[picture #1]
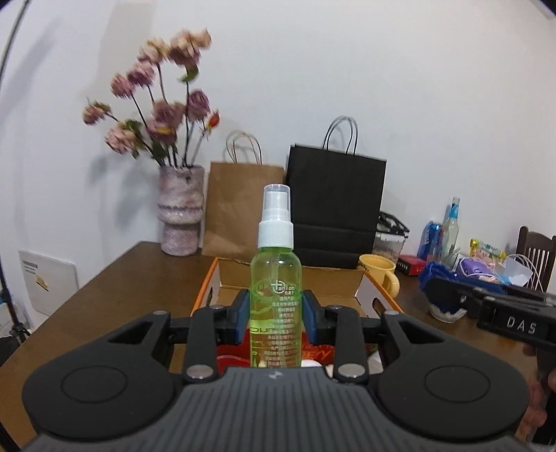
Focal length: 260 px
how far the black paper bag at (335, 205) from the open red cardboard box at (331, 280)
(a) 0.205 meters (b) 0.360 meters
a
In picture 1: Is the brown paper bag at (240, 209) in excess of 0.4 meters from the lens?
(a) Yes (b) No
a
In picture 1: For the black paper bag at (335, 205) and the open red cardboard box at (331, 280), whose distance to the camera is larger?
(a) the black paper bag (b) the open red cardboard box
a
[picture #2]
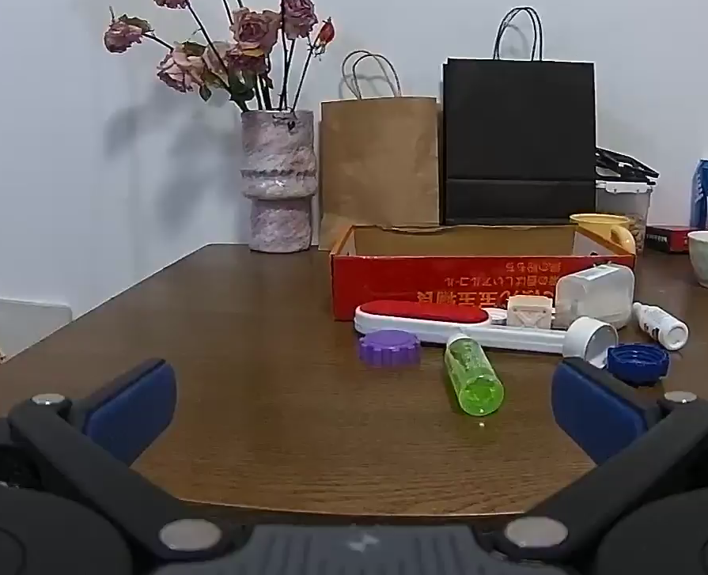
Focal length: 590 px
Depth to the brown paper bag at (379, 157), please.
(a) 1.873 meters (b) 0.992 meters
b
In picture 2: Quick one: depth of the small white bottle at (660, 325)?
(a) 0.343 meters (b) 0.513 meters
b
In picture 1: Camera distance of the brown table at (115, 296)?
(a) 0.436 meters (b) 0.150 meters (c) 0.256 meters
a
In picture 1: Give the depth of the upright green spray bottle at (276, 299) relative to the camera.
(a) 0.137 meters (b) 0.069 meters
a
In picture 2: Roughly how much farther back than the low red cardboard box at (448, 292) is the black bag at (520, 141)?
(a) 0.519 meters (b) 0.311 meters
b
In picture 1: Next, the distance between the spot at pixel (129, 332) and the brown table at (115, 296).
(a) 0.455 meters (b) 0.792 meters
a
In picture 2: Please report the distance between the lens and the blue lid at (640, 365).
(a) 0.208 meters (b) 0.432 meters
b
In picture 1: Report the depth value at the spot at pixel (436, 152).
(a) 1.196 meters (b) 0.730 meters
b
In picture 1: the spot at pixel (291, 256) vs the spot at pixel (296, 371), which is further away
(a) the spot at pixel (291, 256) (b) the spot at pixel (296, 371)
a
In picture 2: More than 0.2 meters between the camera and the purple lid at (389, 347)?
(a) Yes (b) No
a
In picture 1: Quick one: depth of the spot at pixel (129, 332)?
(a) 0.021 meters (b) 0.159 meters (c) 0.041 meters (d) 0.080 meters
d
